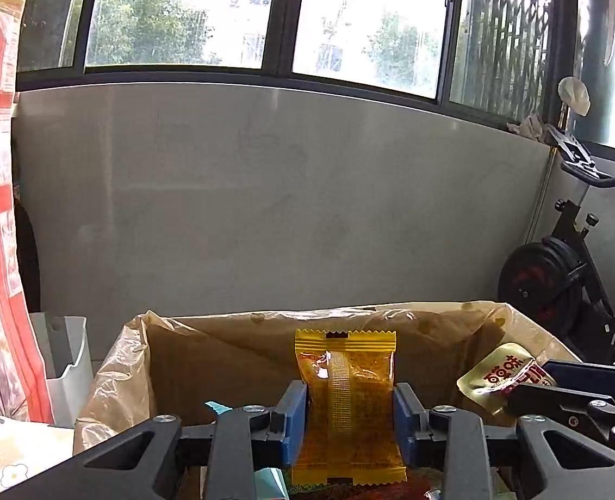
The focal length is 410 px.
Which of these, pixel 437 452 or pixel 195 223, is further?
pixel 195 223

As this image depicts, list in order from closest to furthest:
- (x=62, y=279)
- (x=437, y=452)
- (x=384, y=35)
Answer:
(x=437, y=452) < (x=62, y=279) < (x=384, y=35)

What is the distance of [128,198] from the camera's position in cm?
125.7

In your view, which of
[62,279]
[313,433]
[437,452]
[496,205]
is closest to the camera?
[437,452]

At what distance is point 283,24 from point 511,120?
1180mm

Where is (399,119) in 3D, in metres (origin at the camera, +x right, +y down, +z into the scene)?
(0.343, -0.507, 1.481)

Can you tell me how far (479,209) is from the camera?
5.652ft

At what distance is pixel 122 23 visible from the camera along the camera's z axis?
1.184m

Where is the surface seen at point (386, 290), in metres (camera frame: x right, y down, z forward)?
(0.333, 0.171, 1.698)

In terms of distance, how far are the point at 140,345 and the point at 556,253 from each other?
1.646 m

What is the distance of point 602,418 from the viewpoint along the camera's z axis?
119 mm

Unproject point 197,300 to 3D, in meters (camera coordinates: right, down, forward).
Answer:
(-0.405, 0.176, 1.444)

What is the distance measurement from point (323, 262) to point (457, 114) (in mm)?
890

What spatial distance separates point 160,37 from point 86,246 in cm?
77.1

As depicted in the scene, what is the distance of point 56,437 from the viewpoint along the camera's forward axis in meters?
0.400

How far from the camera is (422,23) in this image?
5.021 feet

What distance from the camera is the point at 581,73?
1.665 metres

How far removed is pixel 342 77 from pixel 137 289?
110.6 centimetres

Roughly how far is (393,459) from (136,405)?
14.6cm

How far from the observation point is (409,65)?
157.8cm

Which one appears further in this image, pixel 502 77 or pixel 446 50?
pixel 502 77

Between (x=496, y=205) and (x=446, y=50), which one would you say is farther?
(x=496, y=205)

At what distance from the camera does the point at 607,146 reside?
1.558m
